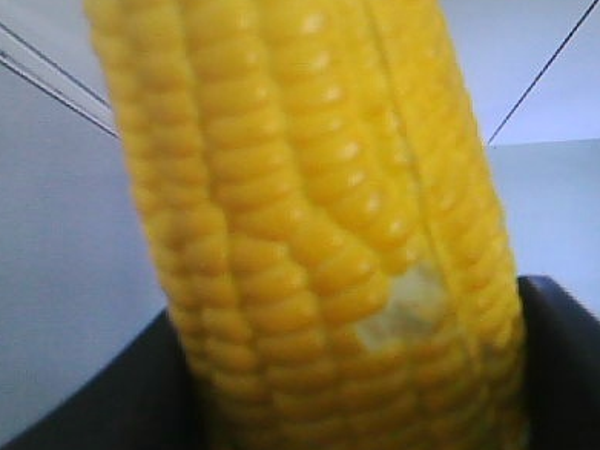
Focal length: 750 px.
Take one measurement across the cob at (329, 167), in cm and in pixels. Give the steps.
Physical span ≈ 4.3 cm
Edges: (142, 222), (474, 126)
Span in the image = √((474 − 142)² + (222 − 126)²) = 346 px
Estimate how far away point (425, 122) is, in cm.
8.9
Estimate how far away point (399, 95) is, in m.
0.09
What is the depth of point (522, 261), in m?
1.15
